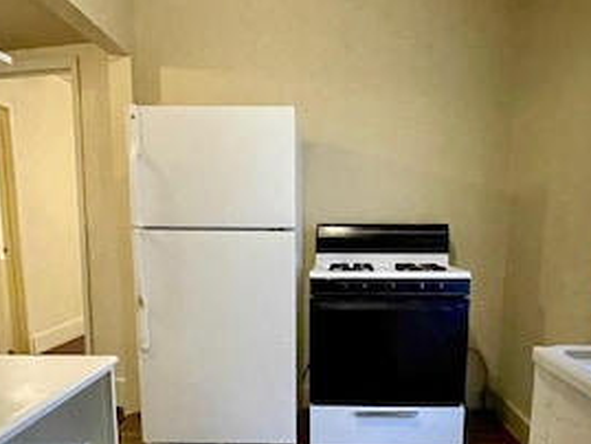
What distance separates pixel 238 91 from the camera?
11.3 ft

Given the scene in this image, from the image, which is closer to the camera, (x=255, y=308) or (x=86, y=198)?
(x=255, y=308)

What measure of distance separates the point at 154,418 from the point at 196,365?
1.21 ft

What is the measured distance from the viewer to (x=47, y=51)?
3644mm

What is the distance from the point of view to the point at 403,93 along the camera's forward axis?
133 inches

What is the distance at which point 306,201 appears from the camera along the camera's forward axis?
134 inches

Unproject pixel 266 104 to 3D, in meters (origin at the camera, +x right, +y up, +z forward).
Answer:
(-0.16, 0.65, 3.44)

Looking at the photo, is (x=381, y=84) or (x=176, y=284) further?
(x=381, y=84)

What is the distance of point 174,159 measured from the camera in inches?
110

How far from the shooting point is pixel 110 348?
11.2ft

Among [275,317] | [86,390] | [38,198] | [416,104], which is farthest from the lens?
[38,198]

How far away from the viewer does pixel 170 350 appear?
2743 mm

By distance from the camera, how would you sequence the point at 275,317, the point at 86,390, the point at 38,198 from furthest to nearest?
the point at 38,198 → the point at 275,317 → the point at 86,390

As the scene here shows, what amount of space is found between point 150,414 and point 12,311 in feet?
9.11

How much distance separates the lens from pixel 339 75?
341 centimetres

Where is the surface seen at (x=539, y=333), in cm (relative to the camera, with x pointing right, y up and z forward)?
(130, -61, 267)

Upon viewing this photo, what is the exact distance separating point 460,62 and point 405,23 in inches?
15.6

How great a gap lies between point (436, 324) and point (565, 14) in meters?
1.63

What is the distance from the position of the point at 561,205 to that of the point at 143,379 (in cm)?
231

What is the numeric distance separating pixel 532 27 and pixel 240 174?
1862 millimetres

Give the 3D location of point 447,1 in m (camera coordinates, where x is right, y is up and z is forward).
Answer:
(0.90, 1.22, 3.37)

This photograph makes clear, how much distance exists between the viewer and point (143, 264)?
2765mm

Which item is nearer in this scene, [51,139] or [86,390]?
[86,390]
